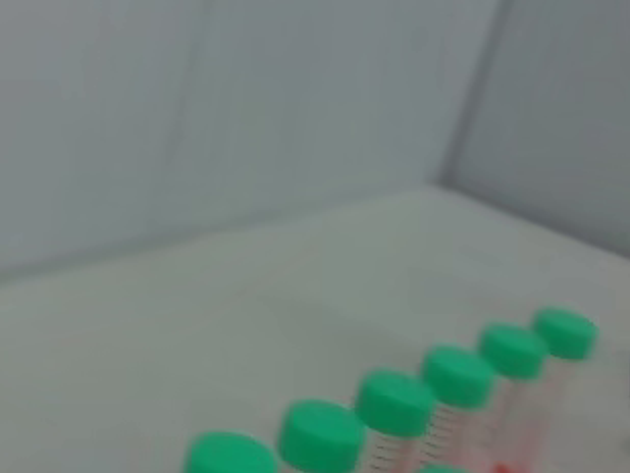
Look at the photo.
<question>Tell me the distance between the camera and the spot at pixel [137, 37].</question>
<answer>0.636 m</answer>
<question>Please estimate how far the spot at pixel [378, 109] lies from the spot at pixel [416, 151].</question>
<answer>0.091 m</answer>
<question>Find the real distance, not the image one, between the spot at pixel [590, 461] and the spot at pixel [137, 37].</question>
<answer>0.306 m</answer>
